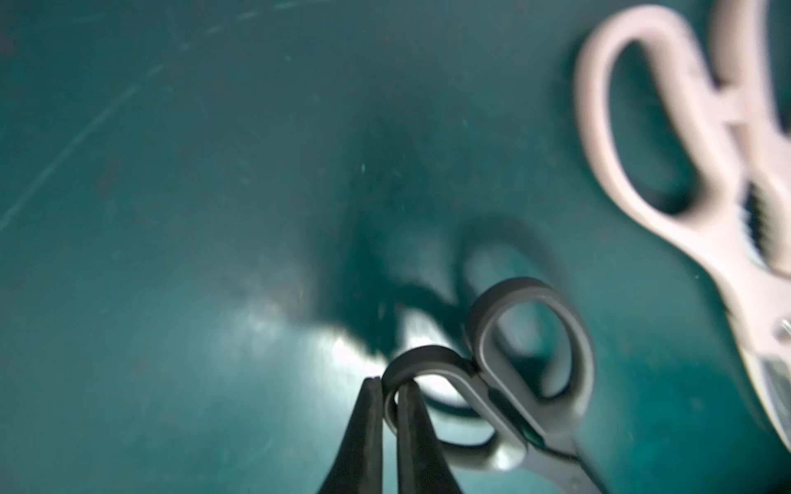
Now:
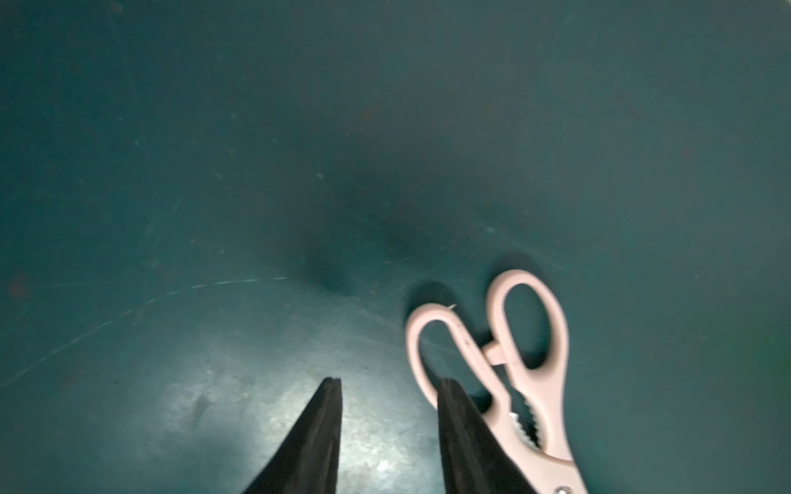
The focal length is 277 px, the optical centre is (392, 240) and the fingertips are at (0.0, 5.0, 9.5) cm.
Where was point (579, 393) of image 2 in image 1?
out of view
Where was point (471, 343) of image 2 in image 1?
[700, 74]
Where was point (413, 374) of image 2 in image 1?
[601, 161]
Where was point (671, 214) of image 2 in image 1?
out of view
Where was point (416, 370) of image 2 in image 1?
[606, 152]
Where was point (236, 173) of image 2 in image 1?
out of view
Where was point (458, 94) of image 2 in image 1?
out of view
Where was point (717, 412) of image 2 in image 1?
out of view
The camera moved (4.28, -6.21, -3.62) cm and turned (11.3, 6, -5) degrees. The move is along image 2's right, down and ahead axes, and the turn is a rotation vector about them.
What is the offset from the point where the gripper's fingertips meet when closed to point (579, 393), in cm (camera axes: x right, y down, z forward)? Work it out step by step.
Same point in image 1: out of view, so can't triangulate
Depth ≈ 14.8 cm
Right of the camera ≈ 10.1 cm
Down from the camera ≈ 7.7 cm
Offset = (right, down, depth) - fingertips = (10.1, 7.7, 14.8) - (0.0, 5.0, 9.5) = (10.1, 2.7, 5.3) cm
Between the fingers? no
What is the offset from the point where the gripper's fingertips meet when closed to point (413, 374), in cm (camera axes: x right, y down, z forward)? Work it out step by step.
Same point in image 1: (601, 161)
Lens distortion: small, but non-square pixels can throw off triangulation
Depth ≈ 13.2 cm
Right of the camera ≈ 1.0 cm
Down from the camera ≈ 6.0 cm
Offset = (right, down, depth) - fingertips = (1.0, 6.0, 13.2) - (0.0, 5.0, 9.5) = (1.0, 1.0, 3.7) cm
Between the fingers? no
